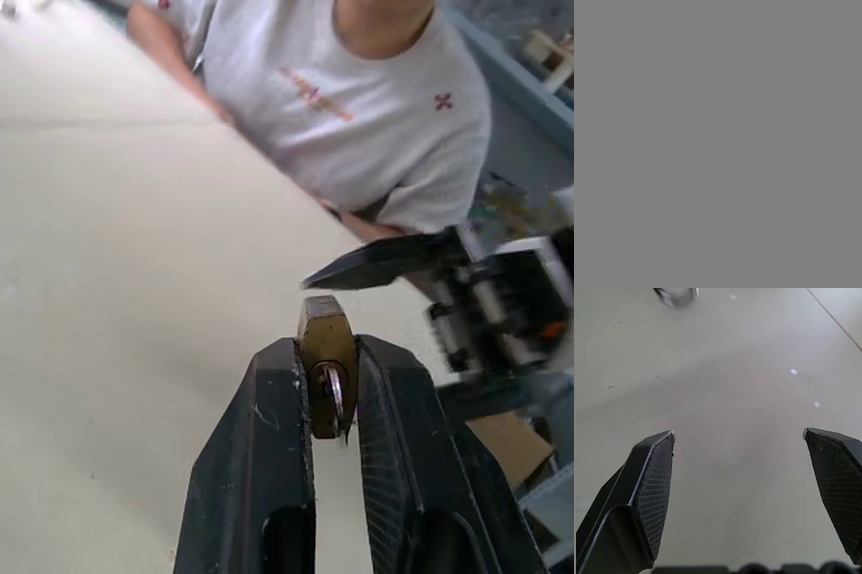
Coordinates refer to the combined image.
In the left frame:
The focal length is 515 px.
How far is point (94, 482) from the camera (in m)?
0.163
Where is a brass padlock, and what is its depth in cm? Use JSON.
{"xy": [326, 354], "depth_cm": 9.6}
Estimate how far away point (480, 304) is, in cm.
20.4
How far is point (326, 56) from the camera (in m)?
0.674
